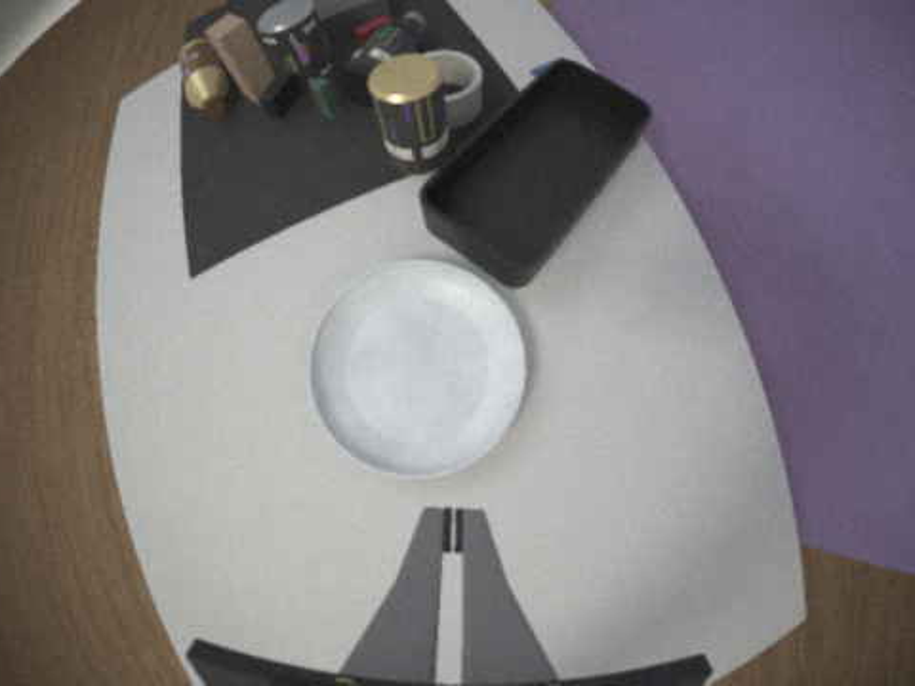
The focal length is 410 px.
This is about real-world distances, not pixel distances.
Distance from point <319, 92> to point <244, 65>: 118 mm
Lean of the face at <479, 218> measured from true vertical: 90 degrees
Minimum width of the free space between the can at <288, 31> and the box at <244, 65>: 9 mm
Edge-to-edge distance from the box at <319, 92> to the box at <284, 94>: 53 mm
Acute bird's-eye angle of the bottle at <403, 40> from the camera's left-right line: 68 degrees
